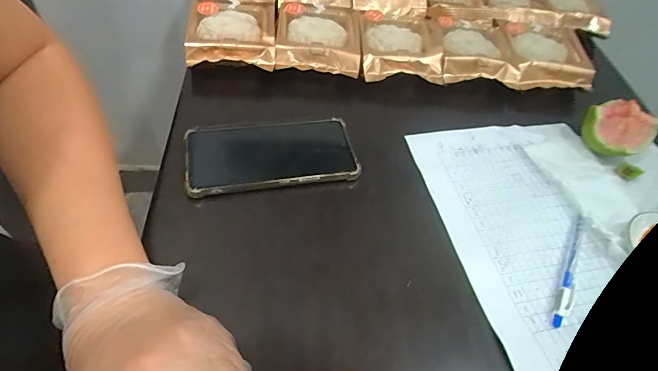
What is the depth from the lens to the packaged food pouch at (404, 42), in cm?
49.2
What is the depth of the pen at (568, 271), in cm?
34.9
